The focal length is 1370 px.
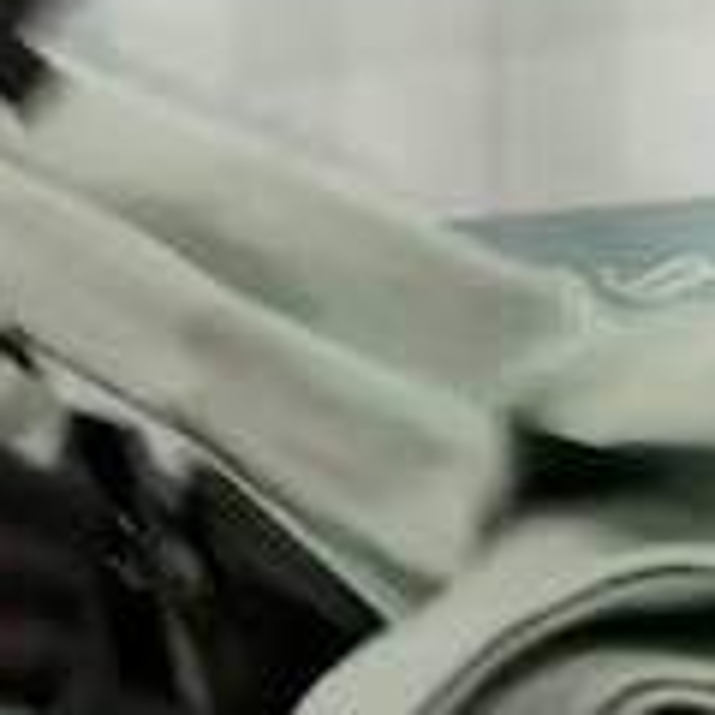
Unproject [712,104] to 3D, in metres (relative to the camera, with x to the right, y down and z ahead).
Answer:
(0.087, -0.061, 0.350)

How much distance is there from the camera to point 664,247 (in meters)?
0.356

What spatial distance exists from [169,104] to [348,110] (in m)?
0.060

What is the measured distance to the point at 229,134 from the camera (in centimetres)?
41.1

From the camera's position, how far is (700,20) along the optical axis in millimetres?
352

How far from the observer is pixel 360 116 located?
15.52 inches

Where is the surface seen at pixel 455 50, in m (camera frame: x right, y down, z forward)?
(0.026, -0.081, 0.381)

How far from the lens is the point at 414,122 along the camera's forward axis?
38.7 centimetres

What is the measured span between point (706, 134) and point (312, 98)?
11.2 centimetres

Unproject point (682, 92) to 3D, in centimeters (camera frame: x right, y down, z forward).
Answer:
(8.0, -6.5, 35.4)

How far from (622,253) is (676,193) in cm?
1.9

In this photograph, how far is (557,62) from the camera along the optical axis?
36.9cm

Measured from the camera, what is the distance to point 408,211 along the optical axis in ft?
1.264

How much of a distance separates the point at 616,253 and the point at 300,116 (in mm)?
102

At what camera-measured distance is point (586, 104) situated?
14.37 inches

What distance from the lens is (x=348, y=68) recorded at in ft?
1.299
